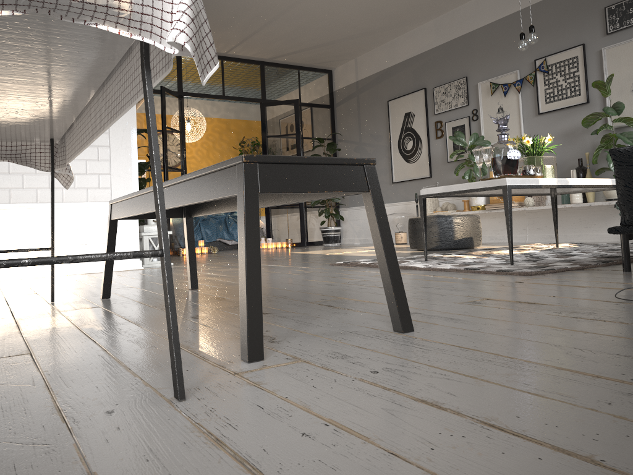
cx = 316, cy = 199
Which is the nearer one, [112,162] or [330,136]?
[112,162]

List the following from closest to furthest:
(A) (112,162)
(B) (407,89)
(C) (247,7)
1. (A) (112,162)
2. (C) (247,7)
3. (B) (407,89)

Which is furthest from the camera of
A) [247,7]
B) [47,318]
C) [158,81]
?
[247,7]

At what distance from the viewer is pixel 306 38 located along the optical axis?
7837mm

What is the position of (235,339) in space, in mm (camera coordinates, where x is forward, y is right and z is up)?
(1430, -211, -363)

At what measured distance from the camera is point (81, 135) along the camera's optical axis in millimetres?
2060

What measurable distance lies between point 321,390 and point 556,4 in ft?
19.6

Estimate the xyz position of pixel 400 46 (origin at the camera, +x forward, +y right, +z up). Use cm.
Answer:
(792, 122, 223)

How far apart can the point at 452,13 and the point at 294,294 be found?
577 centimetres

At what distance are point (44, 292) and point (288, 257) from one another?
108 inches

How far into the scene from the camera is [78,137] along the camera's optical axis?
212 cm

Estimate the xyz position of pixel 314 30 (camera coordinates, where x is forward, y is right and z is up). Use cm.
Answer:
(753, -3, 233)

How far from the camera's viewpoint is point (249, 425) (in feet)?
2.58

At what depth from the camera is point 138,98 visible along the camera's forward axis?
1.33 meters

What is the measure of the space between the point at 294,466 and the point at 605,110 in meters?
5.20

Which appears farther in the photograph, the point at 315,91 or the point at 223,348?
the point at 315,91

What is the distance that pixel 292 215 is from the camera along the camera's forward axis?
335 inches

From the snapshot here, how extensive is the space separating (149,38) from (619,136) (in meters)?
4.93

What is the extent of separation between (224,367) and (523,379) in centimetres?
58

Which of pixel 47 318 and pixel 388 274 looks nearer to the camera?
pixel 388 274

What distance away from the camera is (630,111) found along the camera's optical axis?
5.14 metres

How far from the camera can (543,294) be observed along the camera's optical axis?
1.97 m

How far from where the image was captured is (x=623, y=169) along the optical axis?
2487mm
